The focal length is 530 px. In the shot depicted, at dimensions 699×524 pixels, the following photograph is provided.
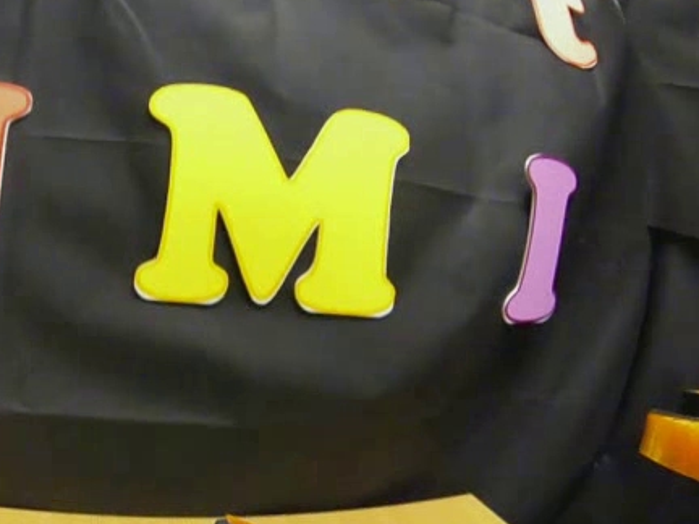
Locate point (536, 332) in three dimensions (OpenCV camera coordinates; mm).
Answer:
(303, 106, 774)

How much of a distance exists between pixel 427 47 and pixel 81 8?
41.4cm

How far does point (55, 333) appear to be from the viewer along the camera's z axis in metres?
0.438

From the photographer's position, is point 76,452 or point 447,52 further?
point 447,52

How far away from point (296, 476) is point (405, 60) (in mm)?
593

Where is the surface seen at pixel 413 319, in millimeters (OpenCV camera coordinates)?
(83, 77, 649)

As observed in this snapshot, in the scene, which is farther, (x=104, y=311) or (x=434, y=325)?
(x=434, y=325)

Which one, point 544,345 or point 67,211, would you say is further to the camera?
point 544,345

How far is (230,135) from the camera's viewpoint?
501mm

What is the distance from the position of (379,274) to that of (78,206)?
342mm

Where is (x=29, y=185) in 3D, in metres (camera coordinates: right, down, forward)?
(-0.290, -0.091, 0.414)

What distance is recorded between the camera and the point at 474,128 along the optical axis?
0.659 metres

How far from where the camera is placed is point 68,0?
16.30 inches

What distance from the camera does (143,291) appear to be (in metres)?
0.473

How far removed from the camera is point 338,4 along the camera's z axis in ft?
1.828

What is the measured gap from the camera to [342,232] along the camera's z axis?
0.577m

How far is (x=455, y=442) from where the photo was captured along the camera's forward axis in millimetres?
738

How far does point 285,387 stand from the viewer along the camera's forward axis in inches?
22.44

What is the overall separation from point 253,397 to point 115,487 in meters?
0.200

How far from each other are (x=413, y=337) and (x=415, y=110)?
306mm

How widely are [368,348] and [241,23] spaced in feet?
1.421
